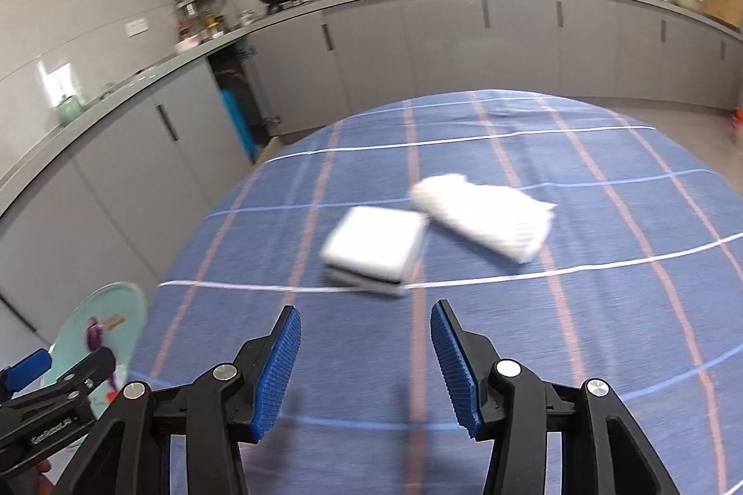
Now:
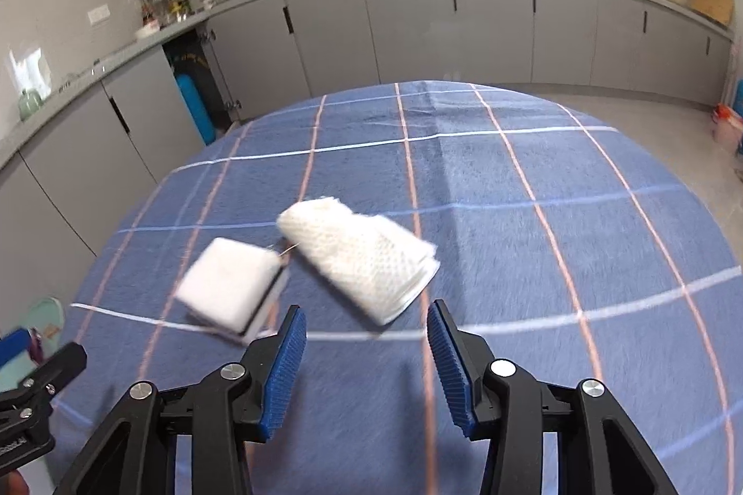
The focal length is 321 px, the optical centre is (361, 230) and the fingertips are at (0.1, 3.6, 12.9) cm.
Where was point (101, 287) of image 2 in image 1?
[204, 264]
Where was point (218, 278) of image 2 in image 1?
[372, 237]
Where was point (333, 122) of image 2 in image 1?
[424, 121]
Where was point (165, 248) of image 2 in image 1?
[280, 224]
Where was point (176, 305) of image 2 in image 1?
[309, 271]
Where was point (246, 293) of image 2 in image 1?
[407, 247]
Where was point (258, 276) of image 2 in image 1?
[415, 233]
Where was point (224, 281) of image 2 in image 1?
[382, 238]
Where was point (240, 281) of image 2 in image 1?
[400, 237]
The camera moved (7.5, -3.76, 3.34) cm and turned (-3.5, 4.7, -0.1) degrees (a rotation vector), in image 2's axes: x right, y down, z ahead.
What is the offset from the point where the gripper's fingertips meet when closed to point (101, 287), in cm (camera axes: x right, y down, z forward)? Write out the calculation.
Match in image 1: (204, 264)
Lens distortion: too large to triangulate
Estimated depth ≈ 21.5 cm
Right of the camera ≈ -23.6 cm
Down from the camera ≈ 5.2 cm
Offset = (right, down, depth) - fingertips = (-23.6, 5.2, 21.5) - (0.1, 3.6, 12.9) = (-23.7, 1.6, 8.6) cm
Would the fingertips close on that exact spot? no
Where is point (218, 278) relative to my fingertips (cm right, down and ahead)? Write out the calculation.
Match in image 1: (372, 237)
Lens distortion: too large to triangulate
Estimated depth ≈ 17.7 cm
Right of the camera ≈ -8.6 cm
Down from the camera ≈ 2.9 cm
Offset = (right, down, depth) - fingertips = (-8.6, 2.9, 17.7) - (0.1, 3.6, 12.9) = (-8.7, -0.7, 4.8) cm
Would the fingertips close on that exact spot? no
